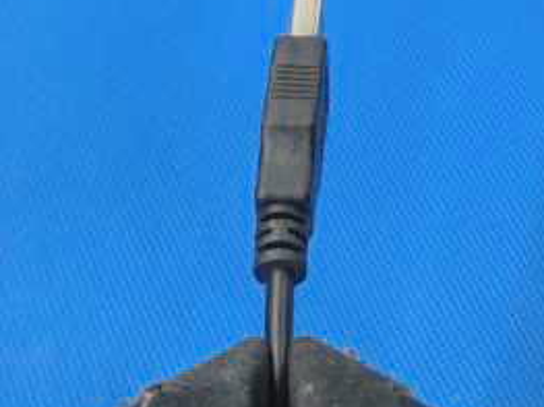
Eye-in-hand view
<question>I want to know how far the spot at 193,54 is from the camera. [inches] Roughly is fine.</question>
<answer>11</answer>
<question>Estimate the distance from the camera to the spot at 336,228. [inches] Roughly is fine.</question>
<answer>10</answer>
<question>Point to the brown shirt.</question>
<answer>not visible</answer>
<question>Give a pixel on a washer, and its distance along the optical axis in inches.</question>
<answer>no washer visible</answer>
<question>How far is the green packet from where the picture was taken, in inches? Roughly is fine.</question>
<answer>green packet not visible</answer>
